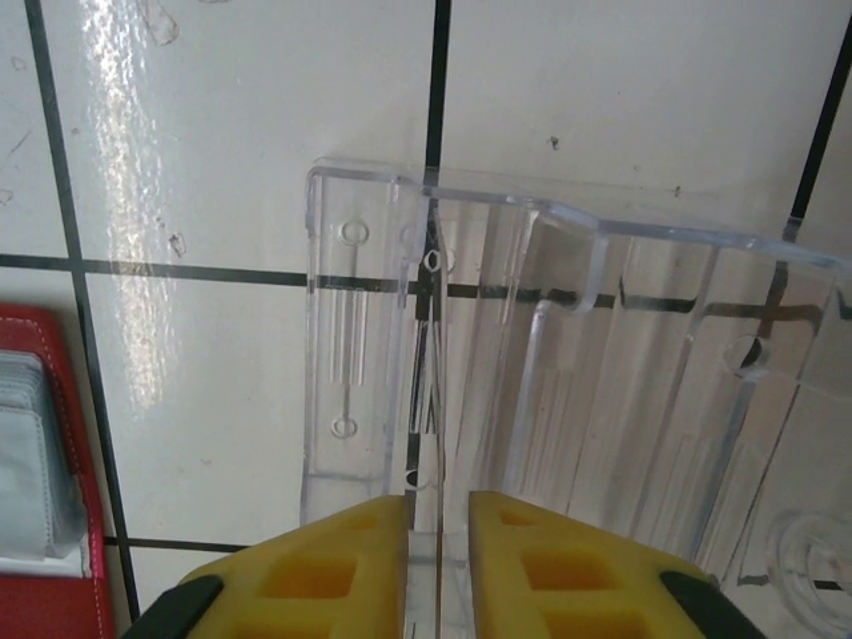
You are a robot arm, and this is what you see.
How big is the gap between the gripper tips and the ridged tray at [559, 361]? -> 7.8 centimeters, roughly.
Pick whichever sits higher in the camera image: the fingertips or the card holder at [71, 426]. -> In the camera image, the card holder at [71, 426] appears higher than the fingertips.
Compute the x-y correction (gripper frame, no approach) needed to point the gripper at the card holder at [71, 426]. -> Aligning the claw with the card holder at [71, 426] in the tool frame takes 11.4 centimeters to the left and 2.9 centimeters down.
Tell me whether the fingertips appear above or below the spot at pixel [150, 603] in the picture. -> The fingertips appear above the spot at pixel [150, 603] in the picture.
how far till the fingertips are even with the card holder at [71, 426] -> Something like 6.4 centimeters.
